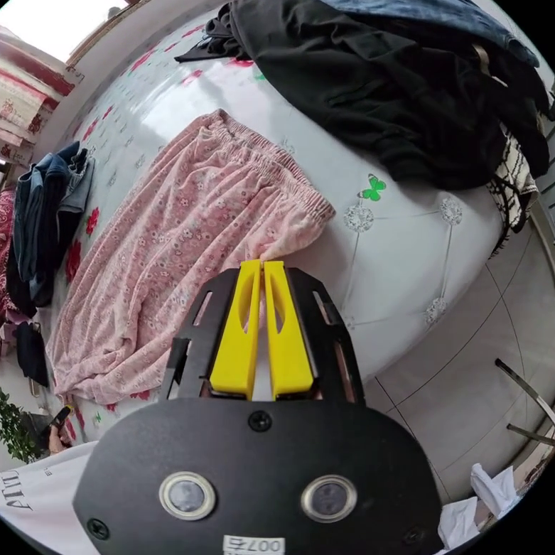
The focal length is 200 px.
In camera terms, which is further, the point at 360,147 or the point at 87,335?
the point at 87,335

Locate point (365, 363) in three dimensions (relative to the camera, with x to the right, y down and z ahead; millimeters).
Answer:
(99, 95, 202)

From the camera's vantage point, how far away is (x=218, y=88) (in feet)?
1.00

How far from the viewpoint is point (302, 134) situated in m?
0.24

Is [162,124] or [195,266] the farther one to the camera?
[162,124]

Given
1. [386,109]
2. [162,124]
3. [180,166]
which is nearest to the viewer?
[386,109]

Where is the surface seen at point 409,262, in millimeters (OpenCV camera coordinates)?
(148, -15, 198)

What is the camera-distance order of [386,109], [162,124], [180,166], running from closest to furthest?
[386,109], [180,166], [162,124]

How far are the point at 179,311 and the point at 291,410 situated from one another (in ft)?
0.81

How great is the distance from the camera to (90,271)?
1.093 feet

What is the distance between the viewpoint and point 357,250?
0.21m

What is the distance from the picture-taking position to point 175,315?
0.26m

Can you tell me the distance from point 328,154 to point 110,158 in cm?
62.5

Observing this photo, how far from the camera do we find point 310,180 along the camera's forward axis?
0.23 meters

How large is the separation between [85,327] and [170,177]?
42.2 centimetres

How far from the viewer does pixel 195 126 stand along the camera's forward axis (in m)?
0.27

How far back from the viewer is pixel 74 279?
366mm

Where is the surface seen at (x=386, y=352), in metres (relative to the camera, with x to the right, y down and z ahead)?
(0.122, 0.083, 0.198)

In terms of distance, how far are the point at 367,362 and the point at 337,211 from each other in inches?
6.88

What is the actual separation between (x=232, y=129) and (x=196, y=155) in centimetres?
7.3

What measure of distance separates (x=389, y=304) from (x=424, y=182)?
6.18 inches

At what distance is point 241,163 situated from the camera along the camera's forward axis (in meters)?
0.24

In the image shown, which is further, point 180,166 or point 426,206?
point 180,166
